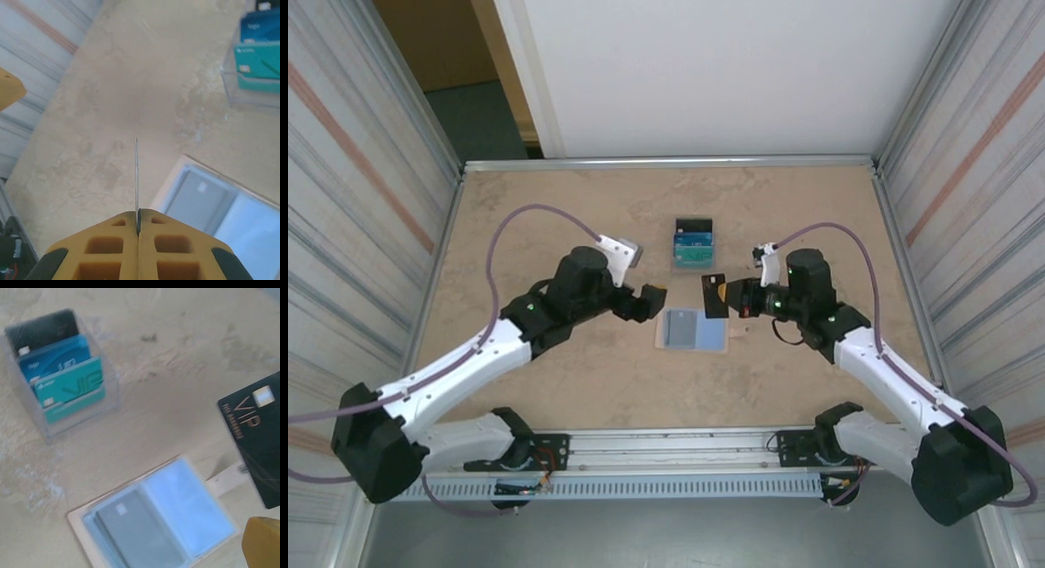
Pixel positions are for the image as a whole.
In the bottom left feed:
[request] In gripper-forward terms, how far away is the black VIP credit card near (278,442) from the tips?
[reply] Counting only the direction the gripper points, the black VIP credit card near (278,442) is ahead of the jaw tips by 3.3 inches.
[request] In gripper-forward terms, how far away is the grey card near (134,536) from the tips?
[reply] Counting only the direction the gripper points, the grey card near (134,536) is ahead of the jaw tips by 5.4 inches.
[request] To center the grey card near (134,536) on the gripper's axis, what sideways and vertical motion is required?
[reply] Before approaching the grey card near (134,536), the arm must first move 1.3 inches to the right and 5.8 inches down.
